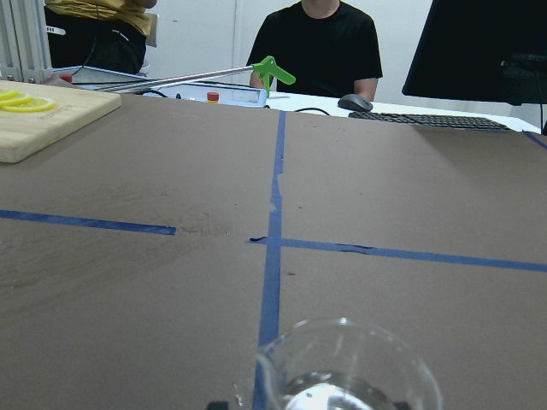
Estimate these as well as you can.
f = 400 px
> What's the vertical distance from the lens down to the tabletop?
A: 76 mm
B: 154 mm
B
